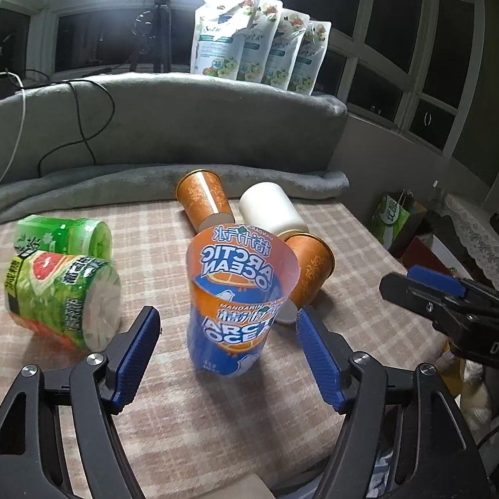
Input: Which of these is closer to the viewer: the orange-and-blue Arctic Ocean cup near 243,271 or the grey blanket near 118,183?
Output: That would be the orange-and-blue Arctic Ocean cup.
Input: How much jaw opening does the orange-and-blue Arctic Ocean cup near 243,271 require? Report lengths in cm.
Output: My estimate is 5.2 centimeters.
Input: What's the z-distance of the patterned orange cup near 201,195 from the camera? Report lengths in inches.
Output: About 12.3 inches from the camera.
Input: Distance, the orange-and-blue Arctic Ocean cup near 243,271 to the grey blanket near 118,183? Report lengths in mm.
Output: Around 293 millimeters, point to point.
